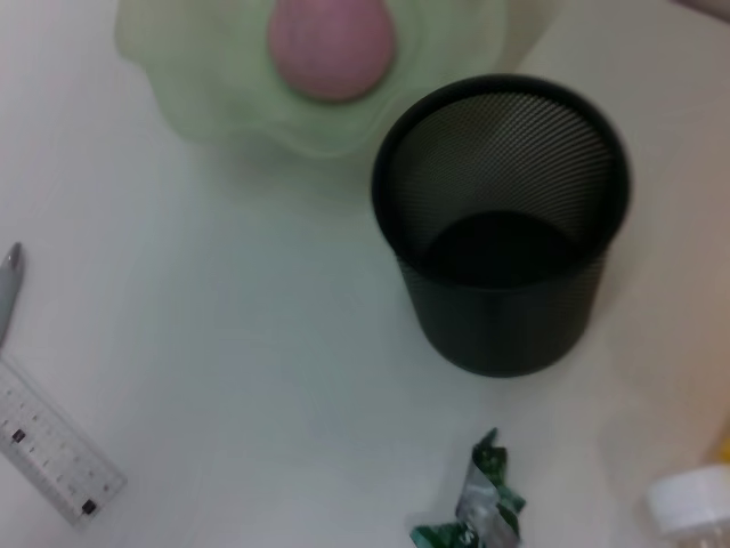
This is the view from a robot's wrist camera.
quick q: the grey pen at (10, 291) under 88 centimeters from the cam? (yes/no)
yes
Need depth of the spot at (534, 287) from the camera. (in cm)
21.4 centimeters.
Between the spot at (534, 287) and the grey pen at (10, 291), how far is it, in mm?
My estimate is 279 millimeters.
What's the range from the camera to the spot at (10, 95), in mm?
426 millimeters.
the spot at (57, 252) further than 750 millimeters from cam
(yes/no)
no
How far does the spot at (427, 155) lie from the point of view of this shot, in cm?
Close to 26.6 centimeters.
